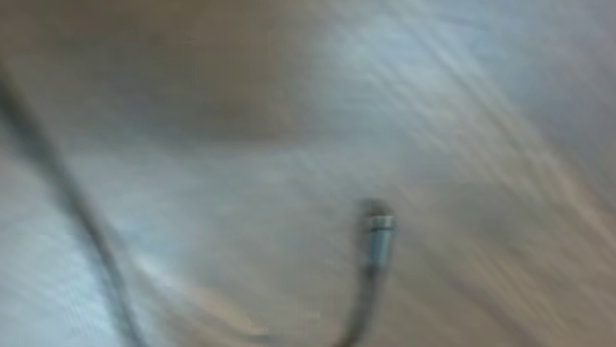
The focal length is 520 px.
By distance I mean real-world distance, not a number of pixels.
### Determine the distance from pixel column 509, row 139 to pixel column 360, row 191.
approximately 7.1 cm

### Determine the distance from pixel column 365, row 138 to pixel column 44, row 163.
approximately 14.6 cm

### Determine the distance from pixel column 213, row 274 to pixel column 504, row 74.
approximately 16.3 cm

